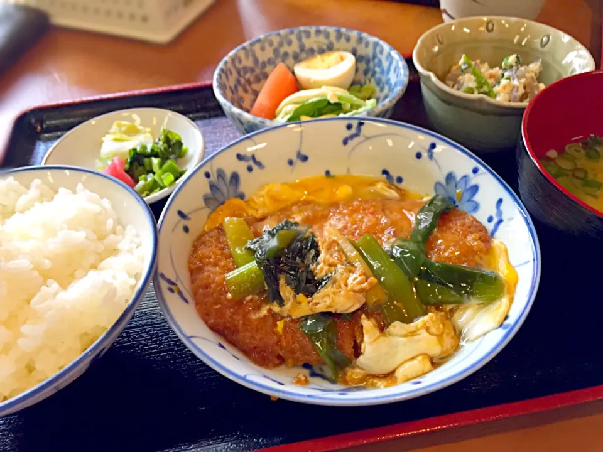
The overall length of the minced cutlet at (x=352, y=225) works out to 147 mm.
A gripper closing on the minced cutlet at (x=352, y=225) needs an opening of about 83 mm.
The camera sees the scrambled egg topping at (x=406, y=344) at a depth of 282 mm.
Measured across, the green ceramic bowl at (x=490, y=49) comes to 102 mm.
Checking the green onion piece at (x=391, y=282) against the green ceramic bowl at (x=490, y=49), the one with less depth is the green onion piece.
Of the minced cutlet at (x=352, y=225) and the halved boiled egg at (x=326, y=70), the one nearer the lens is the minced cutlet.
